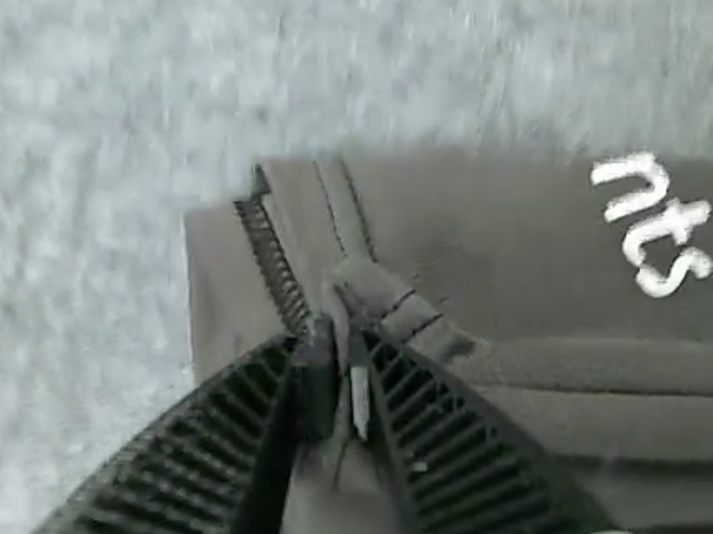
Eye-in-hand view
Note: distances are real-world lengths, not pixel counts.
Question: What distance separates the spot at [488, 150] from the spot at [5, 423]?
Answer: About 13.9 centimetres

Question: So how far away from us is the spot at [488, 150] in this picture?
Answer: About 19.5 centimetres

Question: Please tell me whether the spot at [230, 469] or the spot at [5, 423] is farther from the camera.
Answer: The spot at [5, 423]

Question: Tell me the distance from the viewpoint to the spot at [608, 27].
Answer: About 19.9 centimetres

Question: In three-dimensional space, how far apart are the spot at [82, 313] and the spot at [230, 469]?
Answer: About 11.1 centimetres

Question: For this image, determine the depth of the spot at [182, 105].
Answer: About 19.2 centimetres

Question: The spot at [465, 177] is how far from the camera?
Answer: About 19.0 centimetres

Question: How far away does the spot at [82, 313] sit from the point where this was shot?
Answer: About 19.1 centimetres

